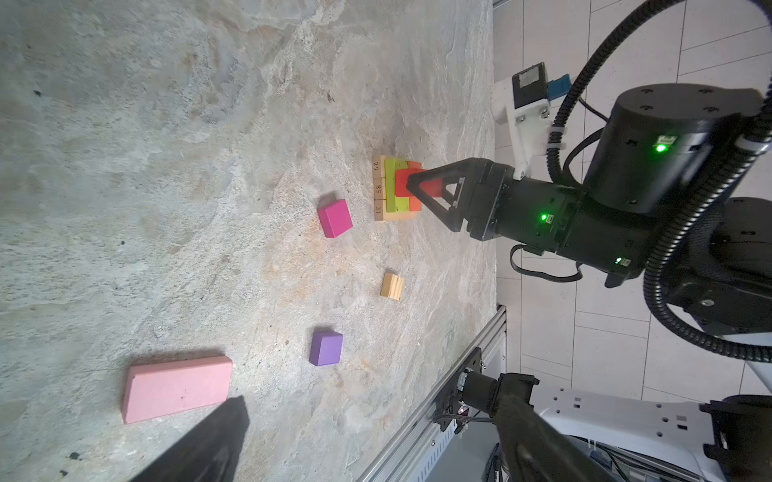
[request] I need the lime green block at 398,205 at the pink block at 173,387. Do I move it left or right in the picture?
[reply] left
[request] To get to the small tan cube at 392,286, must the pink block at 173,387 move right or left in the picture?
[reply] right
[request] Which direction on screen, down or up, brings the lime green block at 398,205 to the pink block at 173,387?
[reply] down
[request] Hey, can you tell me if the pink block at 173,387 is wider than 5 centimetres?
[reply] No.
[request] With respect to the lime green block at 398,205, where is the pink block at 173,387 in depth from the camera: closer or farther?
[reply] closer
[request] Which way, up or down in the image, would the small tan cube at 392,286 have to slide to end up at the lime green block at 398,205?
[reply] up
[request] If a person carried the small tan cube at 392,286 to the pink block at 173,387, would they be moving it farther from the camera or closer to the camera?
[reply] closer
